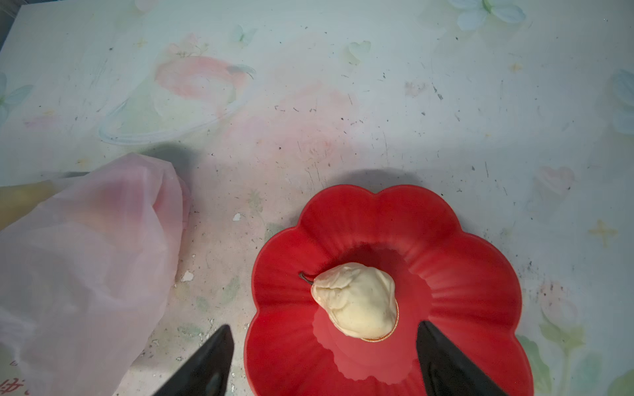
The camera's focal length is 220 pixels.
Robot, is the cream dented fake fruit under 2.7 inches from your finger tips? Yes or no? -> No
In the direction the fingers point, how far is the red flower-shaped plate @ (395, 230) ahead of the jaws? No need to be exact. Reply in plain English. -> Approximately 6 inches.
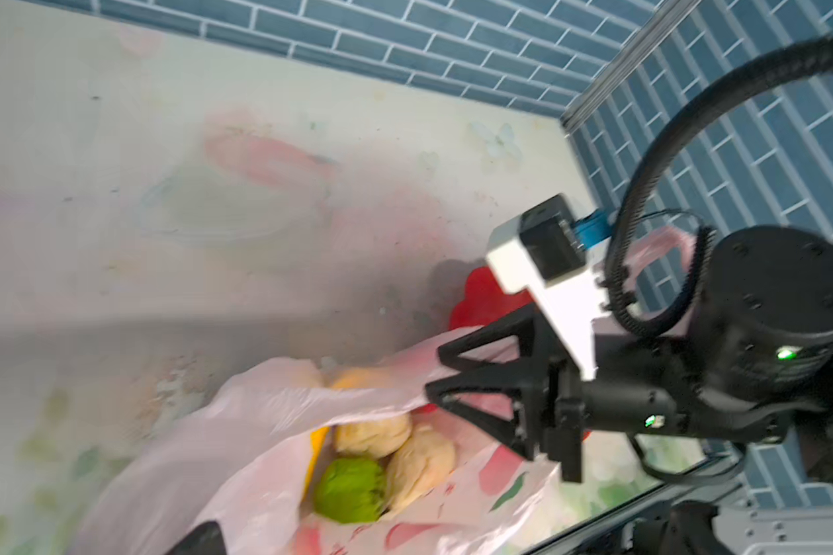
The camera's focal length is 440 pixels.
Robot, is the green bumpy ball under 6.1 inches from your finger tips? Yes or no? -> No
